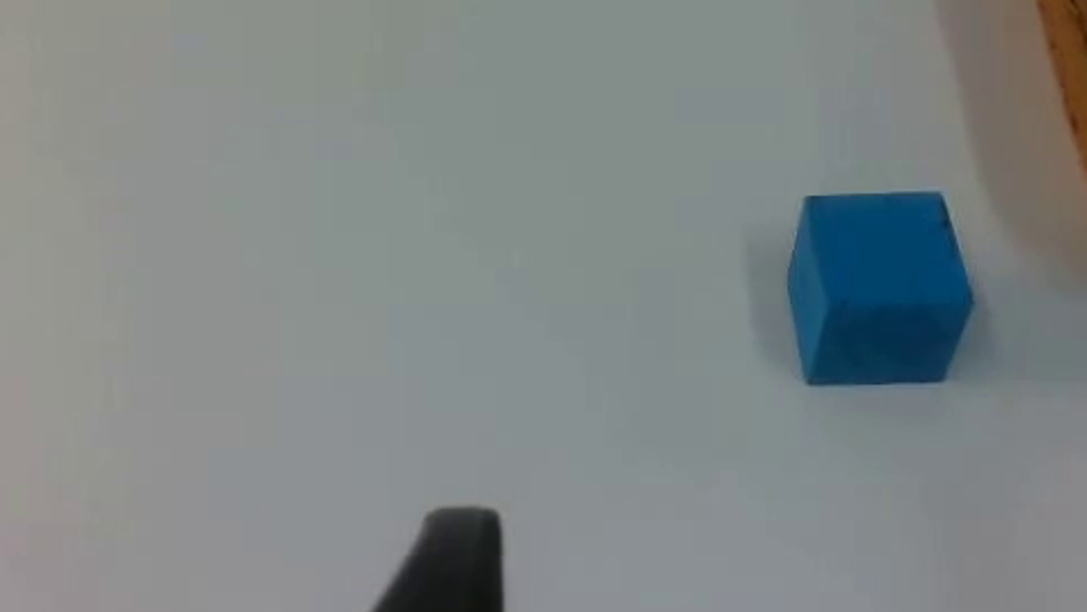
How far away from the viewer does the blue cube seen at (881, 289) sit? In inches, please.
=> 18.1
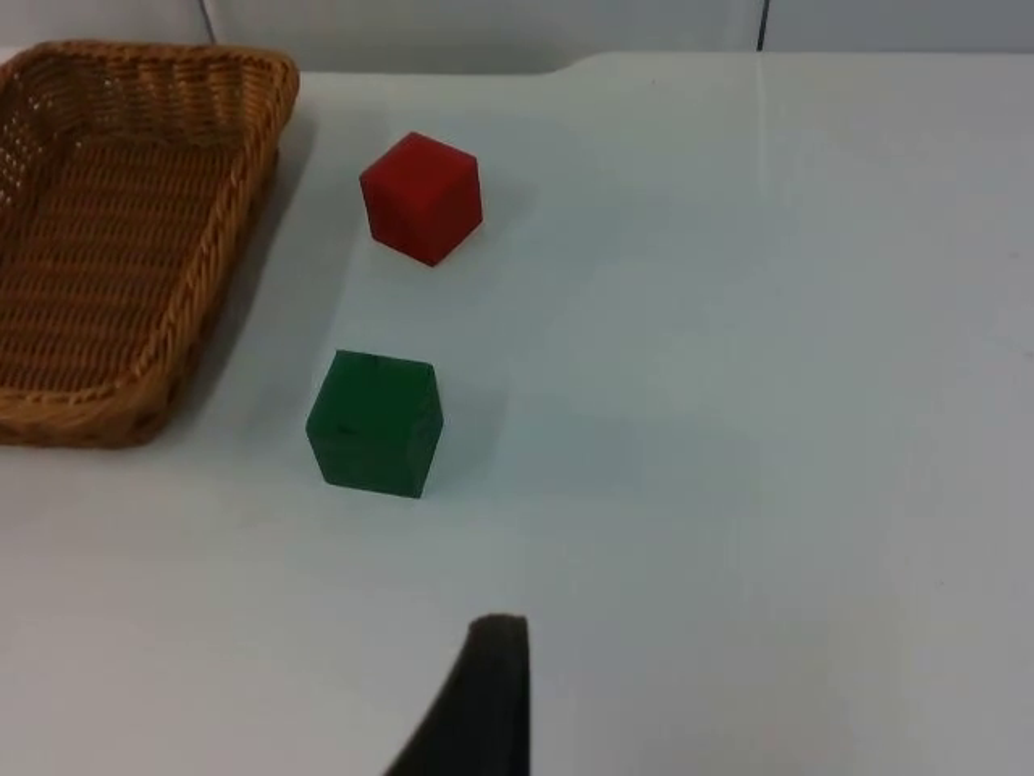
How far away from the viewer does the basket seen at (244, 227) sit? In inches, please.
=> 22.1
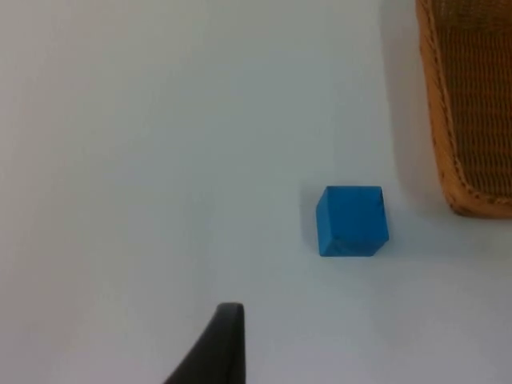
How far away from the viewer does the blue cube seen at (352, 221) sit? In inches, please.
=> 16.1
